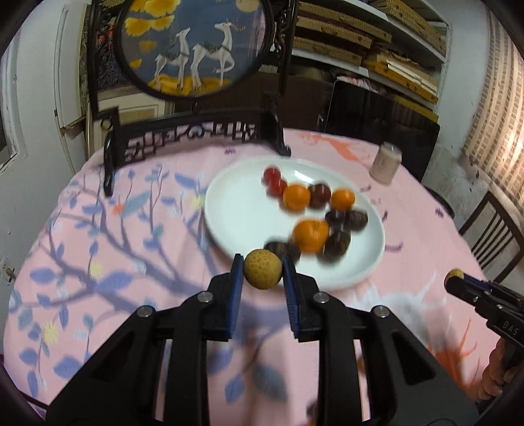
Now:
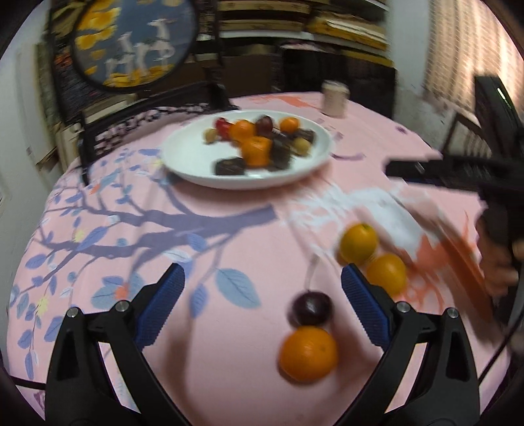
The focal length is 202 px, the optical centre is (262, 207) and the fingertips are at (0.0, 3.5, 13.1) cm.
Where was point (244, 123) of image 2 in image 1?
[301, 189]
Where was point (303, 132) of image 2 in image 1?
[356, 213]
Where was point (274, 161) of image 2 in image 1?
[326, 252]
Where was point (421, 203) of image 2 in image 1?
[438, 310]
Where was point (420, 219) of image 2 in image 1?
[432, 329]
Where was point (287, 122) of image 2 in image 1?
[342, 194]
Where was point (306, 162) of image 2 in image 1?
[358, 261]
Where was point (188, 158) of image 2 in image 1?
[232, 212]
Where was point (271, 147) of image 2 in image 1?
[327, 239]
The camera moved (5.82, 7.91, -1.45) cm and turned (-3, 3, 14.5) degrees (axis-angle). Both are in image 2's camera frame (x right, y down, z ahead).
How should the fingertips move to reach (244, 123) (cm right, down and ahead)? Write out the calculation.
Match in image 1: (301, 189)
Lens distortion: too large to triangulate
Estimated depth ≈ 29.2 cm
Right of the camera ≈ -2.7 cm
Down from the camera ≈ -13.1 cm
From the fingertips = (right, down, depth) - fingertips = (-2.7, -13.1, 29.2) - (0.0, 3.5, 13.1) = (-2.7, -16.6, 16.1) cm
Between the fingers? no
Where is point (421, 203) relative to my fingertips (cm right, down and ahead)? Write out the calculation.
Match in image 1: (438, 310)
Lens distortion: too large to triangulate
Estimated depth ≈ 21.6 cm
Right of the camera ≈ 22.2 cm
Down from the camera ≈ -0.5 cm
From the fingertips = (right, down, depth) - fingertips = (22.2, -0.5, 21.6) - (0.0, 3.5, 13.1) = (22.2, -4.0, 8.5) cm
Between the fingers? no
